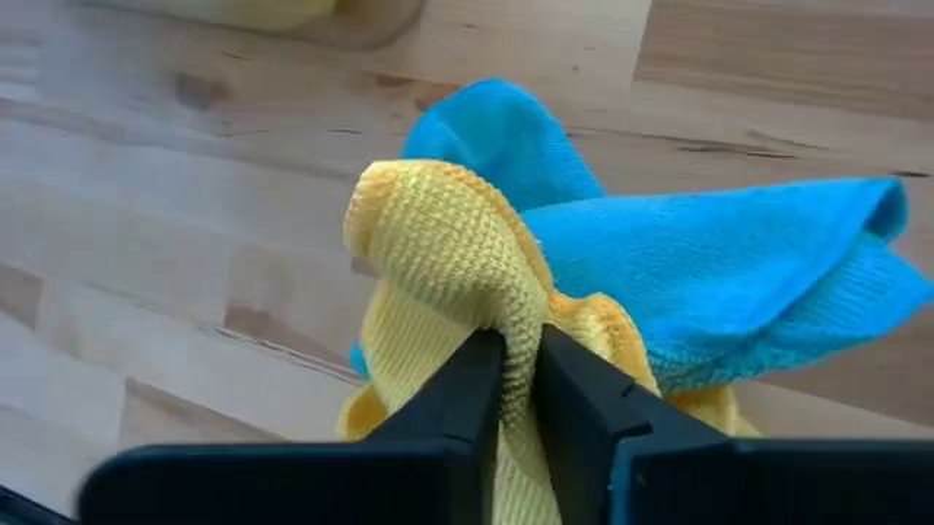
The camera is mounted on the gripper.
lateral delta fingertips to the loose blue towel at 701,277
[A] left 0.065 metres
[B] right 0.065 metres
B
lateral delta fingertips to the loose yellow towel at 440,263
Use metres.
left 0.018 metres
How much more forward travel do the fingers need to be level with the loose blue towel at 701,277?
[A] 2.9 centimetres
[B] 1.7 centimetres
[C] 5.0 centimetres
C
